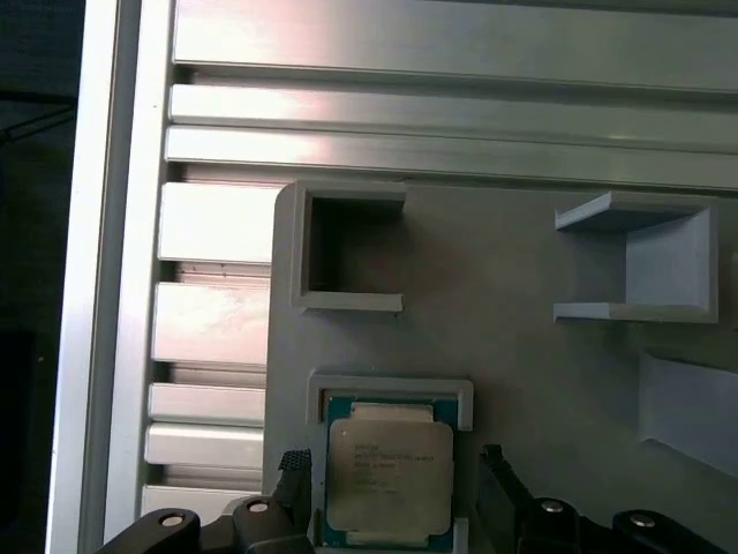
Input: does the open bracket at (646, 260) exceed 8 centimetres in distance from the camera
Output: Yes.
Input: How far does the camera sit from the cpu at (386, 480) in centimeters? Leave out the unit.
Output: 15.6
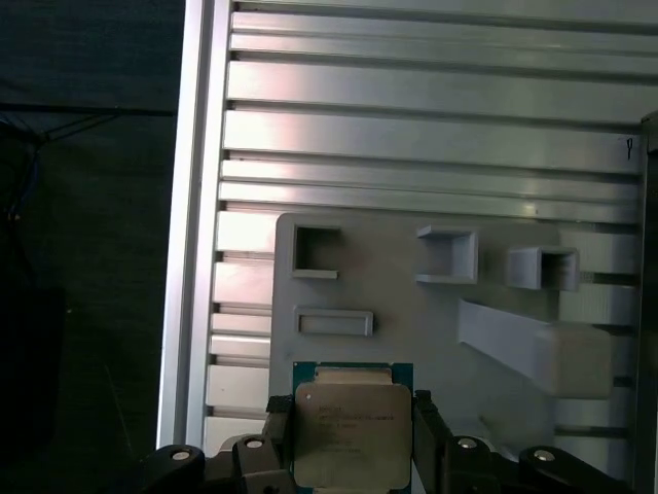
Input: does the cpu at (353, 432) exceed 30 centimetres in distance from the camera
Output: No.
Input: How far does the camera sit from point (109, 267) in centimeters? Leave out the unit.
Output: 116.3
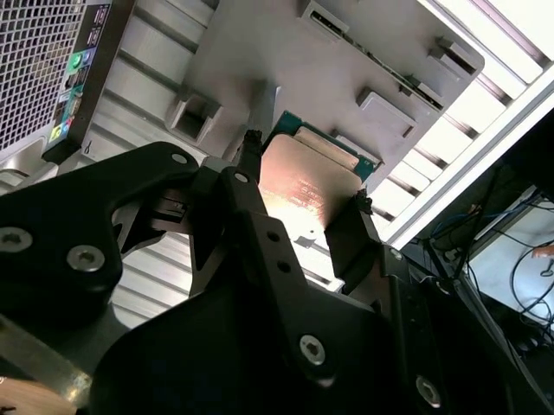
Input: does the cpu at (305, 189) exceed 20 centimetres in distance from the camera
Output: No.
Input: How far does the camera sit from point (36, 18) in centimeters? Leave out the unit.
Output: 18.9
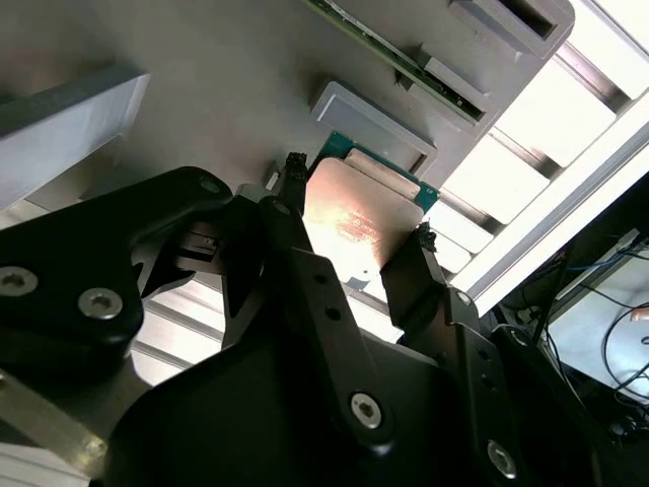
Input: does point (237, 106) exceed 8.5 centimetres in distance from the camera
Output: Yes.
Input: How far does the camera sit from the cpu at (355, 218) in centimeters? Leave out the unit.
Output: 14.2
